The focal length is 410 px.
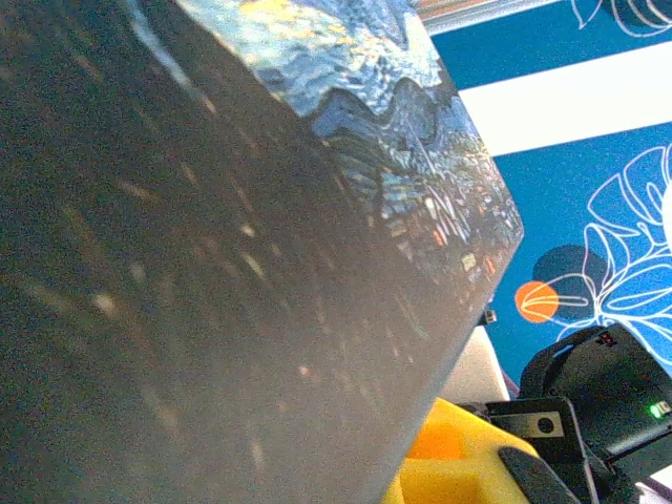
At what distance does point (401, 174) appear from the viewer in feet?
0.246

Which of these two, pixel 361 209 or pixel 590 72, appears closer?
pixel 361 209

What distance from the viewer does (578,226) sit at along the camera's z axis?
60.3 centimetres

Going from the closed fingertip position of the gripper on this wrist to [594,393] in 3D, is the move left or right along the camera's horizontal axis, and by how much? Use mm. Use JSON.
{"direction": "right", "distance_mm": 132}

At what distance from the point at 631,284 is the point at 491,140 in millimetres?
289

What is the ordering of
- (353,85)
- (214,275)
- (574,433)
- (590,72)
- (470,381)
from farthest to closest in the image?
(590,72), (470,381), (574,433), (353,85), (214,275)

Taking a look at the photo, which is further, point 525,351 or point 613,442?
point 525,351

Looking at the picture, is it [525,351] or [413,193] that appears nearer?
[413,193]

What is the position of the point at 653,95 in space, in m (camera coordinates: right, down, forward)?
(0.453, -0.221, 0.585)

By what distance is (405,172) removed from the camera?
76 millimetres

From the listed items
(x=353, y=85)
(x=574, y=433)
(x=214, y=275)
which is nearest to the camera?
(x=214, y=275)

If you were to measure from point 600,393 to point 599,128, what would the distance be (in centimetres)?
52.5

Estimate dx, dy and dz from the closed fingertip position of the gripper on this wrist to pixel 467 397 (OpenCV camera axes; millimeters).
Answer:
(59, 34, 98)

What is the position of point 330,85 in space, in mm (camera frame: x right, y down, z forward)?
(-1, -27, 67)

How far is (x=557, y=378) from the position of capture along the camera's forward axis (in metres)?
0.224

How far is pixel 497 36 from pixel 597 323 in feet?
1.500

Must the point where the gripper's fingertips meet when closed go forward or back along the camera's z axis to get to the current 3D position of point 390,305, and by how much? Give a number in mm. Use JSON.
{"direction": "back", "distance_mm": 32}

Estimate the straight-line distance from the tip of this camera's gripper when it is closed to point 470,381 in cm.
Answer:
11.7

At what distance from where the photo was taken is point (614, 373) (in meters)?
0.209

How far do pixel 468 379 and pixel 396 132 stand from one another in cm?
14.8

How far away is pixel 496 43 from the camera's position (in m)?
0.629

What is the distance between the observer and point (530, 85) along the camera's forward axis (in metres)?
0.619

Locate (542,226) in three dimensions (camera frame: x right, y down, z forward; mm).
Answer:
(307, -35, 613)

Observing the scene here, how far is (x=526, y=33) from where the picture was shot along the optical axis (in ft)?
2.035

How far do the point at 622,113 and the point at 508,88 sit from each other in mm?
163

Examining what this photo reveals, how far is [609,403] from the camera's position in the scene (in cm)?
20.8
